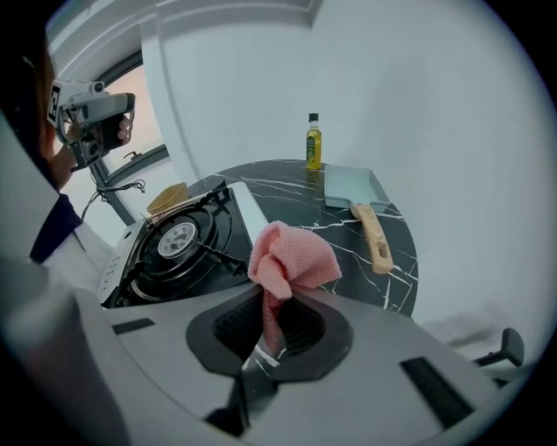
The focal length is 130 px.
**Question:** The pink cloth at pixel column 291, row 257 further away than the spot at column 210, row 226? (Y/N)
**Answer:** N.

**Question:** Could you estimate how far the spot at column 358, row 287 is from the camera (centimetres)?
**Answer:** 16.8 cm.

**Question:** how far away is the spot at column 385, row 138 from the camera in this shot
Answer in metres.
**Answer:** 0.429 m.

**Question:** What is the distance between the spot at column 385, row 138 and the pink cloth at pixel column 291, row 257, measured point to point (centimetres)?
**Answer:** 69.5 cm.

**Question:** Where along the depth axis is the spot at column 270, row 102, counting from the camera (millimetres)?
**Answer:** 660 mm.

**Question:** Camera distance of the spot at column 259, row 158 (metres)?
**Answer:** 0.868 m.

